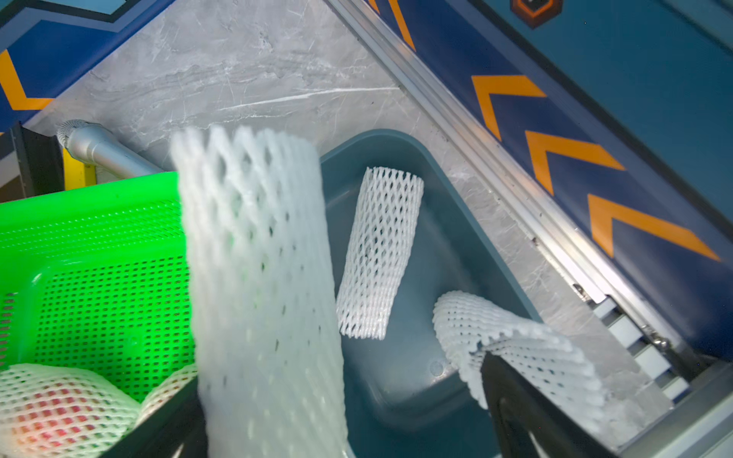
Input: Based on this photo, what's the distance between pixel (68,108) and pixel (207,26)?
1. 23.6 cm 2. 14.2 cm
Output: 1
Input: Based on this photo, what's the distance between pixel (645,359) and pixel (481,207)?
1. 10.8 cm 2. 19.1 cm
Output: 2
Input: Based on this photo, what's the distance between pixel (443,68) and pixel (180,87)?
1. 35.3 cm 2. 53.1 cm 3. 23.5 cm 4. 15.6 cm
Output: 1
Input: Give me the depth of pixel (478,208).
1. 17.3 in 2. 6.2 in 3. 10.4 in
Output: 3
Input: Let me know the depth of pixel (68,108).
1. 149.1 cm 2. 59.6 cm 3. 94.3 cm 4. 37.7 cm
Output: 4
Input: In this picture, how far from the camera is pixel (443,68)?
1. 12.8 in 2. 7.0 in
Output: 1
